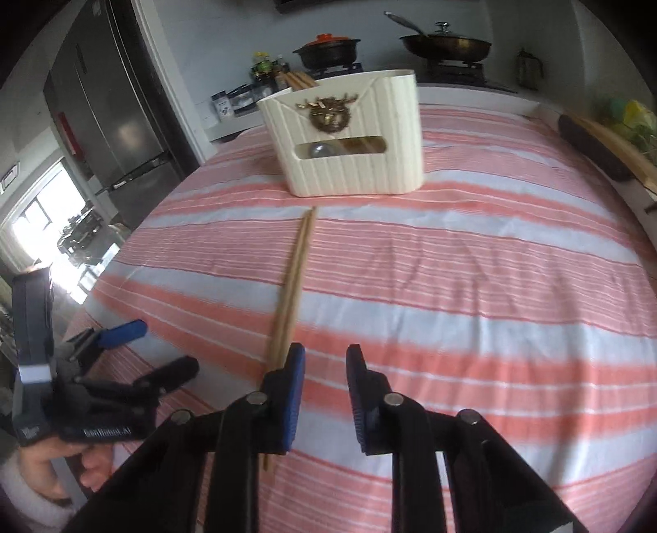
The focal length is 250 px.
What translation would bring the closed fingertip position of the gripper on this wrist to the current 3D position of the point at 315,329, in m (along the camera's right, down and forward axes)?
(-0.007, -0.005, 0.039)

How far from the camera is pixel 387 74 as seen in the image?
0.226m

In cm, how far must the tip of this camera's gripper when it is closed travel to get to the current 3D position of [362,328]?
4.0

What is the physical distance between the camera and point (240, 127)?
66.8 cm

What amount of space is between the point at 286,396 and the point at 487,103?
2.328 ft

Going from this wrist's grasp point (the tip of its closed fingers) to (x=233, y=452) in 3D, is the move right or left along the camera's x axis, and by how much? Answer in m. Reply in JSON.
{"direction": "left", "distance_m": 0.025}

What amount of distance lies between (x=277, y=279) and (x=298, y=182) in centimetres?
12.7

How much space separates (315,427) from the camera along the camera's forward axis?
4.96 inches

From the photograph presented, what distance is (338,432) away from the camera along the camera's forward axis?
0.121 metres

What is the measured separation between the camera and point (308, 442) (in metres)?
0.121

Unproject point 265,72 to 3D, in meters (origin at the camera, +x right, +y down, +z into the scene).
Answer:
(-0.262, -0.945, 0.809)

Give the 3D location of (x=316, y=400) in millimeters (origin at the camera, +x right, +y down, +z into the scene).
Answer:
(-4, 69, 136)

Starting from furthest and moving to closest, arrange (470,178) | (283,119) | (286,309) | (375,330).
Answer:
(470,178) → (283,119) → (286,309) → (375,330)

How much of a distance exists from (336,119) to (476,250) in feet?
0.545

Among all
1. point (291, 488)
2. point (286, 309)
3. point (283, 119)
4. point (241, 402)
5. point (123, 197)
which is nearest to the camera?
point (241, 402)

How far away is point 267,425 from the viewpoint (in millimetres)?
72

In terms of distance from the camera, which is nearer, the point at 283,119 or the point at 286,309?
the point at 286,309

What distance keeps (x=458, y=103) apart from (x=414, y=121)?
17.86 inches

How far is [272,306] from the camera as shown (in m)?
0.189

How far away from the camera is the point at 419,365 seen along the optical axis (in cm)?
13.5

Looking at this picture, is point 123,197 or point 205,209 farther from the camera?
point 123,197

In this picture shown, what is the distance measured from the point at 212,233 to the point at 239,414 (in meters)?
0.262

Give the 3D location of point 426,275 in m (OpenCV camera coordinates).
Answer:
(0.075, -0.006, 0.173)

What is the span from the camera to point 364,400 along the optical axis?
0.080 metres

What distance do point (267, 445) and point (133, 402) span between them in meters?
0.105

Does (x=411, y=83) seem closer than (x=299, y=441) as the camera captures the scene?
No

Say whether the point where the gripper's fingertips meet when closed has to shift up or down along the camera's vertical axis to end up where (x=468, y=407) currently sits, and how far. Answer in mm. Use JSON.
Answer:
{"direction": "down", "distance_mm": 32}
